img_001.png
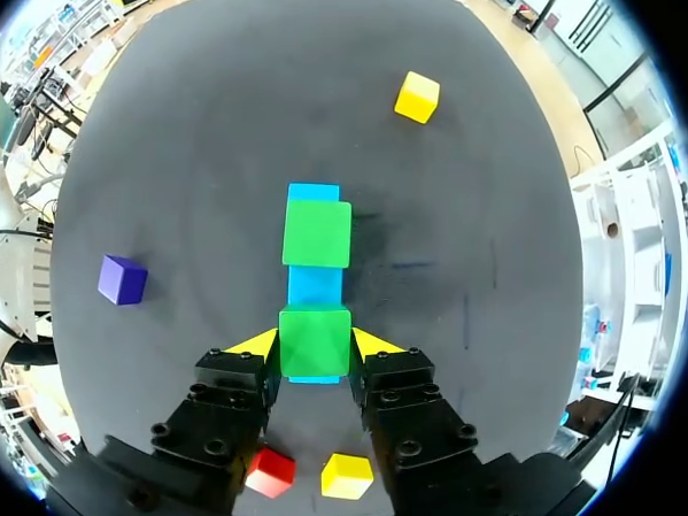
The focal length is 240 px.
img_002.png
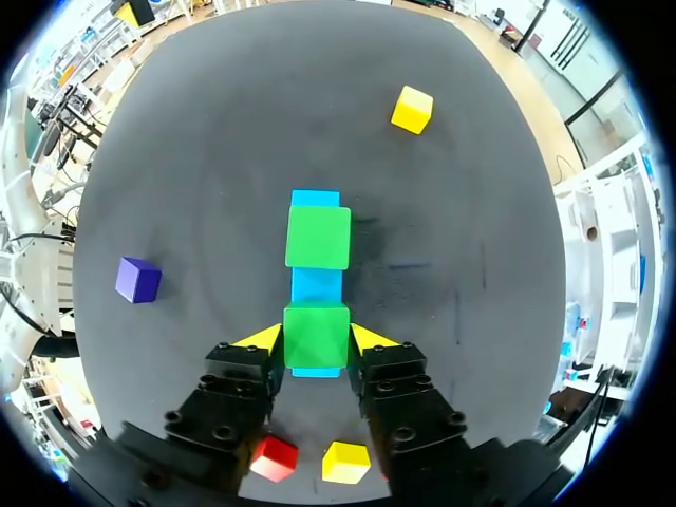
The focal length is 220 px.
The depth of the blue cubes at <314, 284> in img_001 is 13.2 cm.
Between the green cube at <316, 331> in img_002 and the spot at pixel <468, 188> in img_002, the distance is 18.2 cm.
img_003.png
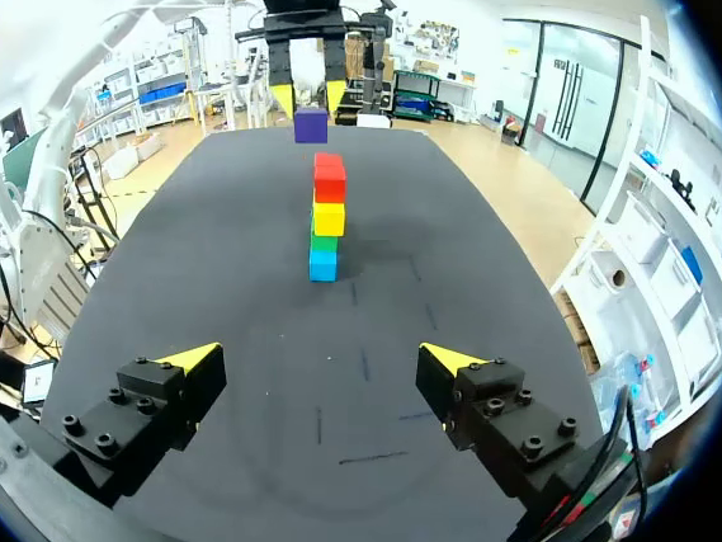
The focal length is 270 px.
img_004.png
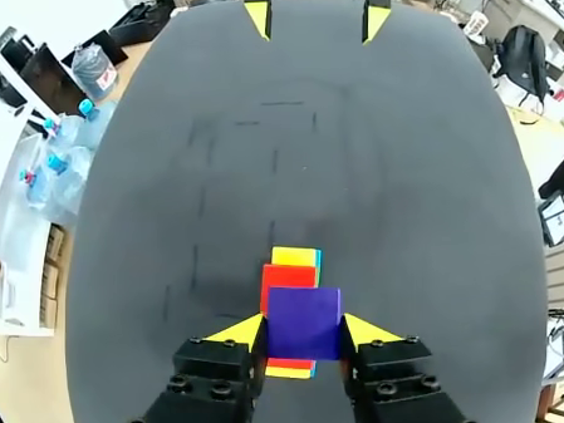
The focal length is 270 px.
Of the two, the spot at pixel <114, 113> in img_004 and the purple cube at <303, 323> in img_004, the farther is the spot at pixel <114, 113> in img_004.
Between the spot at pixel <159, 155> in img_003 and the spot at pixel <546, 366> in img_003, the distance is 364.5 cm.
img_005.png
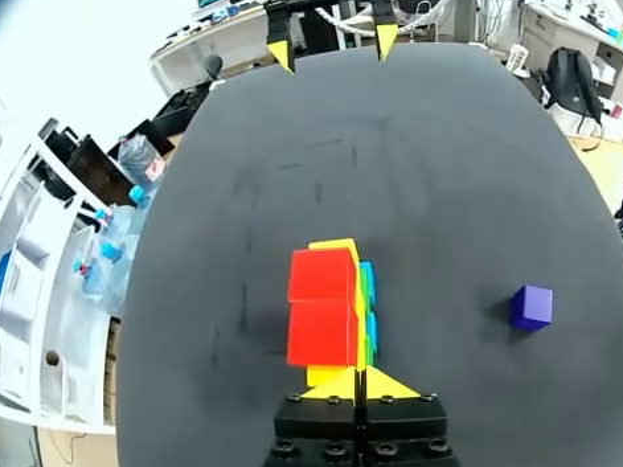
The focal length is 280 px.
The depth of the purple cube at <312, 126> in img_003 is 21.1 cm.
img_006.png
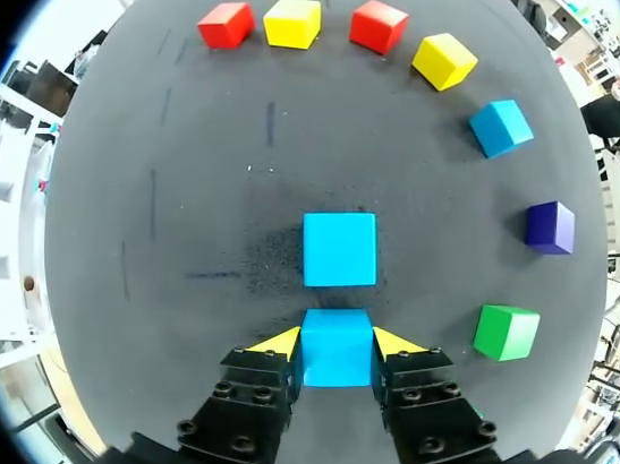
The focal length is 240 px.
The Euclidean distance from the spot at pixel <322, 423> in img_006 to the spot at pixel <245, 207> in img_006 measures 14.5 cm.
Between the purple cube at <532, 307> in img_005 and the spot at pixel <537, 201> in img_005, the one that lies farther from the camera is the spot at pixel <537, 201> in img_005.
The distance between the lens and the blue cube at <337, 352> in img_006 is 9.1 cm.
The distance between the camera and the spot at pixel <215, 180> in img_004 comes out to 30.7 cm.
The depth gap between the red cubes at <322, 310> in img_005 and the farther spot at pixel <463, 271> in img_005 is 10.2 cm.
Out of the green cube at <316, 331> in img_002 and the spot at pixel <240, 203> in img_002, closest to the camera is the green cube at <316, 331> in img_002.
